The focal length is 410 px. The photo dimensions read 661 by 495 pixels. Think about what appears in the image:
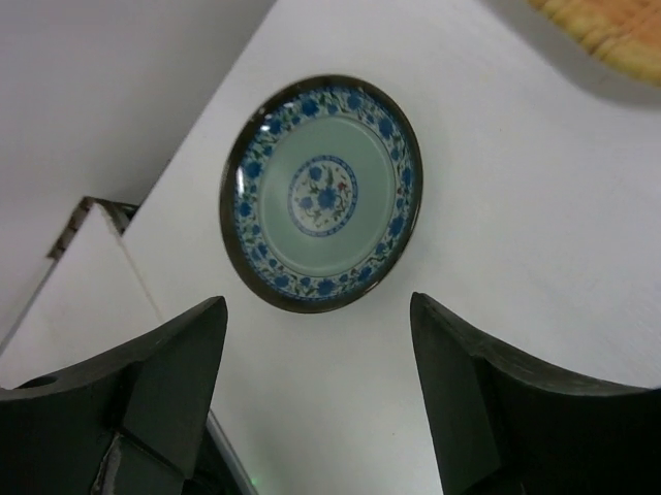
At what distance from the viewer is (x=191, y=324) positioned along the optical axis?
113mm

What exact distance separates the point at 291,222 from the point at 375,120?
8.5 centimetres

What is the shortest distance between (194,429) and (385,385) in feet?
0.465

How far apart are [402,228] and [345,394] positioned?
106 millimetres

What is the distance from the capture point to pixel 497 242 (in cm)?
20.9

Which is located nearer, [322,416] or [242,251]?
[322,416]

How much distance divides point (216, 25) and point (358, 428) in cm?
32.5

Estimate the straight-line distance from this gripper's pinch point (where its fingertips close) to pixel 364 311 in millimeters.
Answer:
100

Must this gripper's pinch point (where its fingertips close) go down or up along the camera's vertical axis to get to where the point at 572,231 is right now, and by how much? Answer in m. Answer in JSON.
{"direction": "up", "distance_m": 0.028}

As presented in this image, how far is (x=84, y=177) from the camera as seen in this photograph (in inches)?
14.60

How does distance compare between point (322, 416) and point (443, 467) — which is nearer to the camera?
point (443, 467)

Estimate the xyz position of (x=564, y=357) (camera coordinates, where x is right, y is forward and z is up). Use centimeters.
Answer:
(10.9, 19.0, -5.0)

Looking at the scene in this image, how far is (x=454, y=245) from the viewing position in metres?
0.220

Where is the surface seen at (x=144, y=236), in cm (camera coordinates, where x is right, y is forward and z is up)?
(-16.6, 35.7, 1.2)

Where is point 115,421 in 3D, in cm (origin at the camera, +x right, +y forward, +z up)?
(-4.0, 7.3, -3.1)

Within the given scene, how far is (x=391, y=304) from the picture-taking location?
23.6 cm

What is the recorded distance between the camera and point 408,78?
0.239 m

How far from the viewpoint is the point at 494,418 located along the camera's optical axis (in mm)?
74

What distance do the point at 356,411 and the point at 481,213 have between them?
13.5cm

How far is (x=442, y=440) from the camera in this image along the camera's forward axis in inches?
4.22

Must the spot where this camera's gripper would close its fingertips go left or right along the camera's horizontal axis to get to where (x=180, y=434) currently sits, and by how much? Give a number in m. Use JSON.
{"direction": "left", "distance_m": 0.034}

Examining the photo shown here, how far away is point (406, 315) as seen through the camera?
23.1 cm

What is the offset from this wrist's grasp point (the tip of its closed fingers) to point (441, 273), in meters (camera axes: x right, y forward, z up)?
(0.065, 0.073, 0.006)

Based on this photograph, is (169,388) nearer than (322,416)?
Yes

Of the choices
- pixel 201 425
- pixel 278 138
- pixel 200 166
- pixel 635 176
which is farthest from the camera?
pixel 200 166

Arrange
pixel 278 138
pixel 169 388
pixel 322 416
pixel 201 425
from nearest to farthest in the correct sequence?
pixel 169 388
pixel 201 425
pixel 322 416
pixel 278 138

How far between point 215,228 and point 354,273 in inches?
5.00
